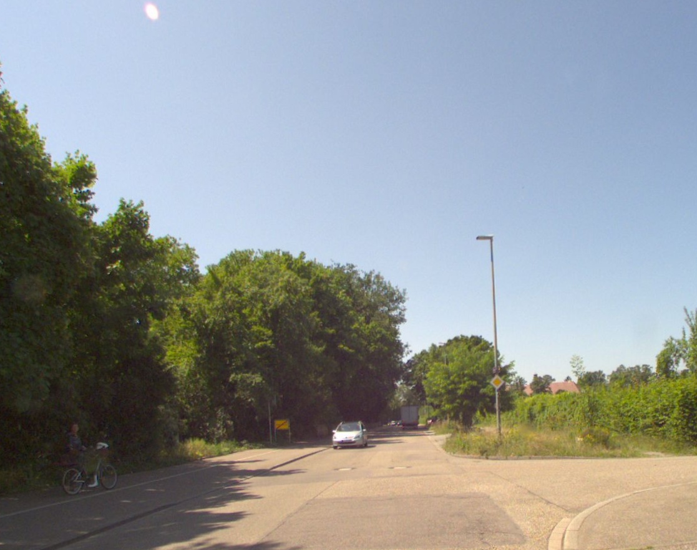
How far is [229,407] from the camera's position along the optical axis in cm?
3891

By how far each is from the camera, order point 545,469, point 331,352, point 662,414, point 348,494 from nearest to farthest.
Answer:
1. point 348,494
2. point 545,469
3. point 662,414
4. point 331,352

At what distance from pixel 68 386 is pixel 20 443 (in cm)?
225

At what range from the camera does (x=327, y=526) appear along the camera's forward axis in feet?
26.4

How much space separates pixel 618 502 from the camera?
823cm

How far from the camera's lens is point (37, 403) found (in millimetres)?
16288

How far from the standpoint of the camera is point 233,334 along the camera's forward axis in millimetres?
39569

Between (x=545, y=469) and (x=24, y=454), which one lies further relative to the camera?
(x=24, y=454)

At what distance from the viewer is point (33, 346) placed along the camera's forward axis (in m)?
15.2

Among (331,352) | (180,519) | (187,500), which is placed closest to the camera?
(180,519)

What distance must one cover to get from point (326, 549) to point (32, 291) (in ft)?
38.2

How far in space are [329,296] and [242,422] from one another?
23968 millimetres

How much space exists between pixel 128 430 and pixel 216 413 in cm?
1576

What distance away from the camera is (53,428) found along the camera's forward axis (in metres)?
18.0

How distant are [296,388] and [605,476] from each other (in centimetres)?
3300

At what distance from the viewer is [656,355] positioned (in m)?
28.6

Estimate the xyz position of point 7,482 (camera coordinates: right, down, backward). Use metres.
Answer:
(-8.02, 4.86, -14.34)

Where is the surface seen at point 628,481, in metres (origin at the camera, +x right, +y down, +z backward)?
(5.49, 3.89, -10.88)

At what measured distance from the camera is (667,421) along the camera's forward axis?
18.2 meters

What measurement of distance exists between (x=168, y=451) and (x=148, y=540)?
17.7m

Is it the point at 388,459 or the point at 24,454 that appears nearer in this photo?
the point at 24,454

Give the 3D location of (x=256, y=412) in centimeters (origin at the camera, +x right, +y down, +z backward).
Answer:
(-626, 932, -4130)

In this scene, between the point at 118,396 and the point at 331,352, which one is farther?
the point at 331,352
